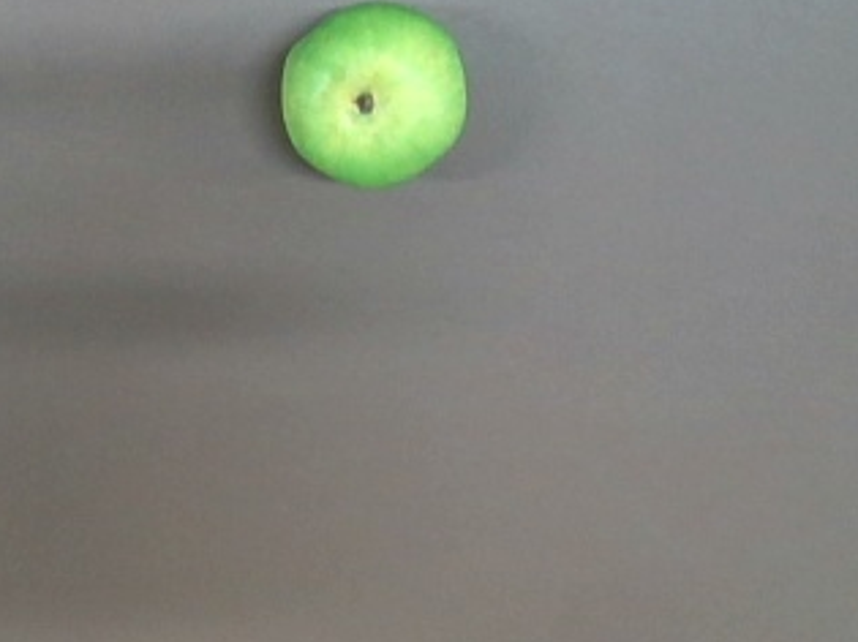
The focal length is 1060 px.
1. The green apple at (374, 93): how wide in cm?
The green apple at (374, 93) is approximately 7.4 centimeters in width.
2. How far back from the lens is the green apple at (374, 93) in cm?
Looking through the camera, the green apple at (374, 93) is about 42.0 centimeters away.
